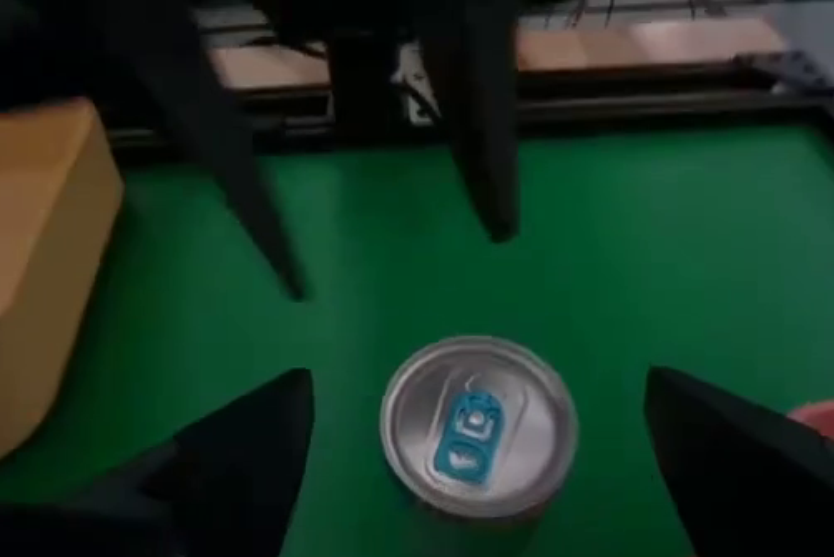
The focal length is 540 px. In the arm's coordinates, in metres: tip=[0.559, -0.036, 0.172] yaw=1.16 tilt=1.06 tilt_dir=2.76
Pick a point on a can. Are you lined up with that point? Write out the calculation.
Can: at (475, 418)
Spot straight below the gripper: (465, 466)
Gap right in the picture ≈ 0.003 m
Gap up in the picture ≈ 0.012 m
Picture right, in the arm's axes = (cos(yaw), sin(yaw)) = (cos(1.16), sin(1.16)) = (0.399, 0.917)
Picture up, in the arm's axes = (-sin(yaw), cos(yaw)) = (-0.917, 0.399)
Move = gap right · picture right + gap up · picture up = 0.003 · (0.399, 0.917) + 0.012 · (-0.917, 0.399) = (-0.010, 0.008) m
Goal = tip + move = (0.559, -0.036) + (-0.010, 0.008) = (0.549, -0.028) m
Distance to move = √((-0.010)² + 0.008²) = 0.013 m
Lined up (within 0.02 m)? 0.013 < 0.02, so yes
